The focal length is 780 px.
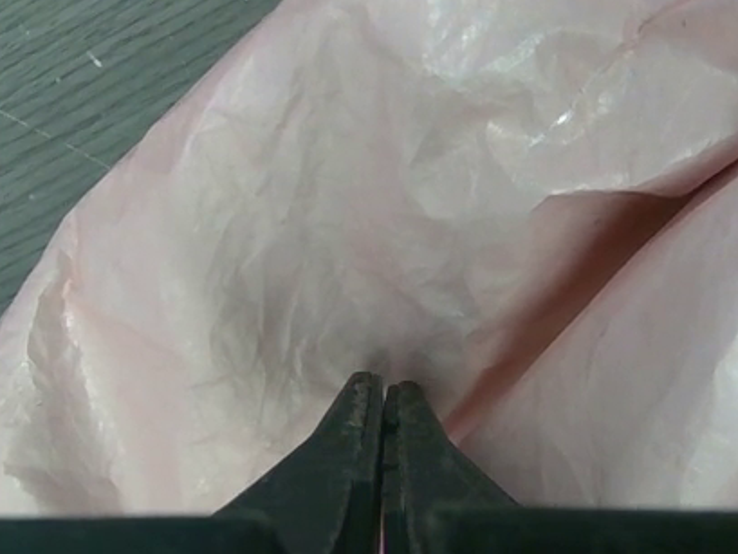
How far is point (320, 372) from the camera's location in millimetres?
144

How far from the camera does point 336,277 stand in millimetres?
136

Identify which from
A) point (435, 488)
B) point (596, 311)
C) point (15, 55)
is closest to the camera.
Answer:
point (435, 488)

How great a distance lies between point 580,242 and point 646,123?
21 mm

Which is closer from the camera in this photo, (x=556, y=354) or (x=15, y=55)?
(x=556, y=354)

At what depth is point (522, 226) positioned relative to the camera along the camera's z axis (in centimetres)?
12.1

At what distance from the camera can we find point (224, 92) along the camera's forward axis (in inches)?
5.14

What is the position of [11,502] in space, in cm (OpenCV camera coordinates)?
(-7.0, 4.4, 15.2)

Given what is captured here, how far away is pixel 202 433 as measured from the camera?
0.150 metres

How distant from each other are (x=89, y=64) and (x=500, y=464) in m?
0.116

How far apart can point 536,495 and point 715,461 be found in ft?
0.092

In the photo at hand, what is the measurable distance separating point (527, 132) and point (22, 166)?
0.371 ft

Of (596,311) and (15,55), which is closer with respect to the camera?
(596,311)

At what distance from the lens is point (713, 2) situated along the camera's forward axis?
0.107 meters

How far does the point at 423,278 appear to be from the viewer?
0.131 meters

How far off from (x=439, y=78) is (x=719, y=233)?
4.6 cm

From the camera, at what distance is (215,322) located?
5.62 inches

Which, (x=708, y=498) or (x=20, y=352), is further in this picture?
(x=20, y=352)

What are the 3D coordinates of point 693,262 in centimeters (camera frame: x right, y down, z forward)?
(4.7, -0.2, 11.0)

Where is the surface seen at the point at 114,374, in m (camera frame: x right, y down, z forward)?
(-0.048, 0.019, 0.150)

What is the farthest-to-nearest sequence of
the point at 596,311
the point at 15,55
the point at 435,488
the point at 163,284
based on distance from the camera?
the point at 15,55 → the point at 163,284 → the point at 596,311 → the point at 435,488

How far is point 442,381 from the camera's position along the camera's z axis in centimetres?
14.2

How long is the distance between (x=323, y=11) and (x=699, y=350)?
0.244 feet
